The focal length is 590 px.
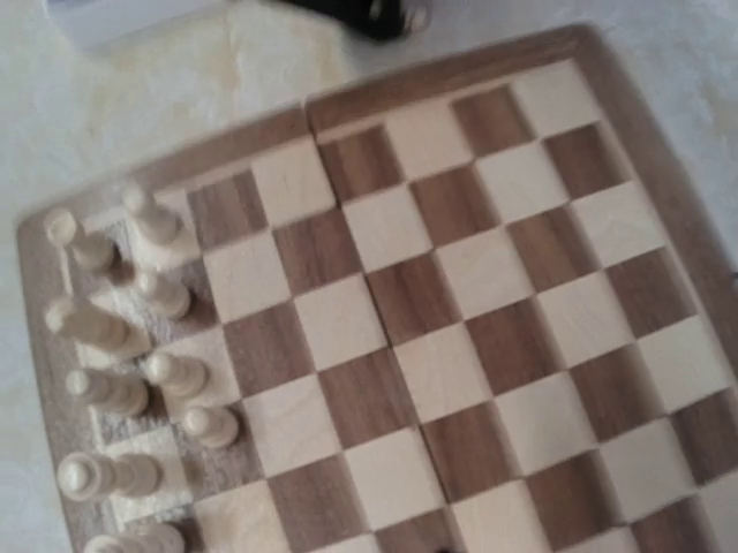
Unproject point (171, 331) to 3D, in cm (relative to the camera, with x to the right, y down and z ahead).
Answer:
(-7.6, 2.2, 22.7)

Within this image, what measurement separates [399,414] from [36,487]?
0.17 m

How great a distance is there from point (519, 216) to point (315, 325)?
92mm

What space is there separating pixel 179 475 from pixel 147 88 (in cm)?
19.9

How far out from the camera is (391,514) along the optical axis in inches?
7.88

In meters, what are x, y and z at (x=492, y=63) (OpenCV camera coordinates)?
(0.058, -0.096, 0.253)

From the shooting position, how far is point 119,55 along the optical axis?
11.86 inches

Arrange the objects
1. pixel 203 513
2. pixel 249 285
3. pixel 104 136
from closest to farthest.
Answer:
pixel 203 513, pixel 249 285, pixel 104 136

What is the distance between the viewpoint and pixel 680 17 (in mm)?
285

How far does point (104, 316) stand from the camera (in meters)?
0.21

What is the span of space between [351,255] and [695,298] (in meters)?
0.14

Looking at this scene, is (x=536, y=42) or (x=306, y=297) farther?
(x=536, y=42)

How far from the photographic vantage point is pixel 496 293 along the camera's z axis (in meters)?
0.22

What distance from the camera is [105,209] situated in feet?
0.80

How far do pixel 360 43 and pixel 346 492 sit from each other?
0.22 m

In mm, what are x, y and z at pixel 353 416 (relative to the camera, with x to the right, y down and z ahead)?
(-4, 51, 211)

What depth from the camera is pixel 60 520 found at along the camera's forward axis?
23.1 centimetres

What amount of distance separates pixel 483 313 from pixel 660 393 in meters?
0.07

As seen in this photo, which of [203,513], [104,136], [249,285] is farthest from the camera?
[104,136]

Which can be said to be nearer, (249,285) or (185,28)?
(249,285)

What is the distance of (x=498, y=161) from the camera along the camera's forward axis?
0.24 m

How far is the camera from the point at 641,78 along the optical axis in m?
0.28

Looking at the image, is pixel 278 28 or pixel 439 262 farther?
pixel 278 28
